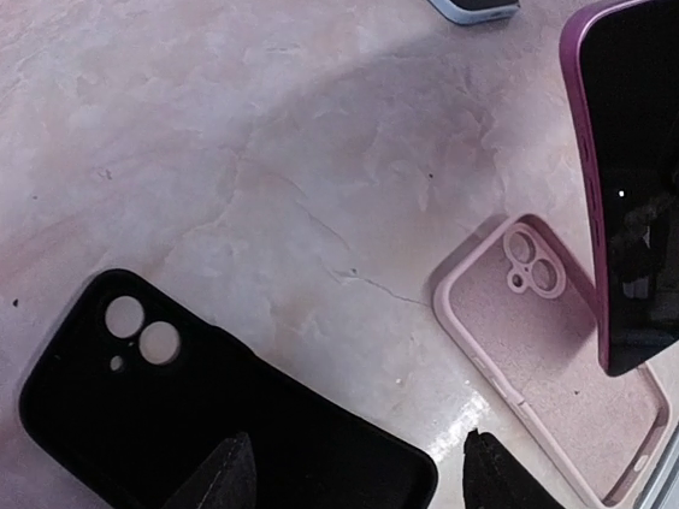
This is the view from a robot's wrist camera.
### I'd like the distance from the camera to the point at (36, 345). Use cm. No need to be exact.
14 centimetres

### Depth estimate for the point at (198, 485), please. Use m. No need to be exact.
0.07 metres

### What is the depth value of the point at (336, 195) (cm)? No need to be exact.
18 centimetres

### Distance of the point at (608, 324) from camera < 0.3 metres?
yes

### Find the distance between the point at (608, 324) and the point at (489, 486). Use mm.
86 millimetres

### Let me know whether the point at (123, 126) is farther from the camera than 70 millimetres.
yes

